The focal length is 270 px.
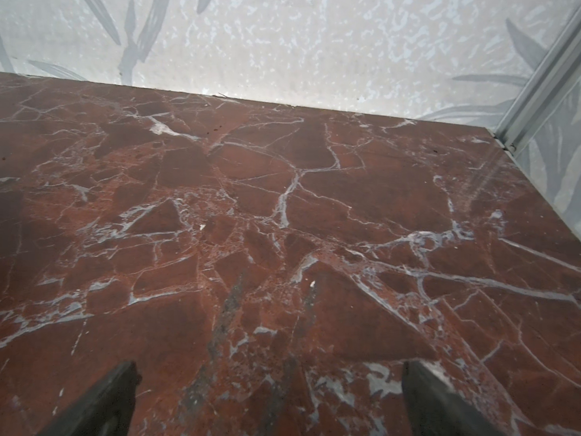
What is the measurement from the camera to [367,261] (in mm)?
223

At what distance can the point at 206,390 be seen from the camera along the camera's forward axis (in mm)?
147

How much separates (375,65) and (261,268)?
341 mm

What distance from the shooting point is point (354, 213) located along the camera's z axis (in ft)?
0.851

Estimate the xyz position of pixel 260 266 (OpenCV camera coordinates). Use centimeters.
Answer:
(-2.5, 3.5, 20.6)

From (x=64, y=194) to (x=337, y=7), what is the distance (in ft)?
1.245

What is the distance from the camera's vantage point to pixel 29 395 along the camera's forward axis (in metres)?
0.132

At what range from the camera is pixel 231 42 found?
1.252 ft

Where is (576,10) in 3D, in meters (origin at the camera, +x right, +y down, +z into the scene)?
(0.336, -0.231, 0.353)

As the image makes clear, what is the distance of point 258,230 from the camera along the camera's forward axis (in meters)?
0.230

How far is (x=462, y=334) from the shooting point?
0.193 metres

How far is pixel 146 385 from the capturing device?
0.144 m

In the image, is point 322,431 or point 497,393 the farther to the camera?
point 497,393

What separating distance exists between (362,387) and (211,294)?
11.0 cm

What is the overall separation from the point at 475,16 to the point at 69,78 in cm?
60.1

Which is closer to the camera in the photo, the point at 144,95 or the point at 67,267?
the point at 67,267

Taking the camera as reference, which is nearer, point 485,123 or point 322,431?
point 322,431

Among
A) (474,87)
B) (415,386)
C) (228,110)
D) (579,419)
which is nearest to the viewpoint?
(415,386)

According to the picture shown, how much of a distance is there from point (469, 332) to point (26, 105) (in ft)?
1.731

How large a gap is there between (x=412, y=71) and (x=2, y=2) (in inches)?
23.63

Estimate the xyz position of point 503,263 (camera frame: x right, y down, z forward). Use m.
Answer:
(0.176, 0.036, 0.241)

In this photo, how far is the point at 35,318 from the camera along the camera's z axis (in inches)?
6.16

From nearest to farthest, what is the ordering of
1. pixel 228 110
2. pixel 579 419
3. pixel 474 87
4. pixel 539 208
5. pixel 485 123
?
pixel 579 419
pixel 539 208
pixel 228 110
pixel 474 87
pixel 485 123
